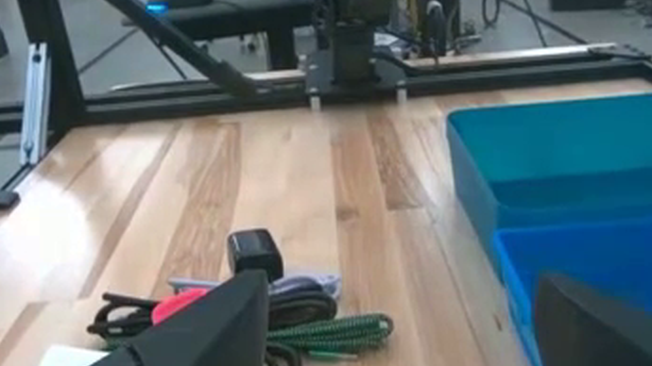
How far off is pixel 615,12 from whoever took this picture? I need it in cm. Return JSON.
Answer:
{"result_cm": 423.0}
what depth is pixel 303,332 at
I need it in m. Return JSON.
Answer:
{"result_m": 0.357}
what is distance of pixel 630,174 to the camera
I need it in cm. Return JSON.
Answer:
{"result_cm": 53.7}
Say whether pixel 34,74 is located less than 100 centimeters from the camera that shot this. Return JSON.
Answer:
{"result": true}
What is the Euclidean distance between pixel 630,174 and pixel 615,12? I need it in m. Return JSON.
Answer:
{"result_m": 4.261}
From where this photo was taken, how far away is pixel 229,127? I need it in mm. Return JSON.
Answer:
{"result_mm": 734}
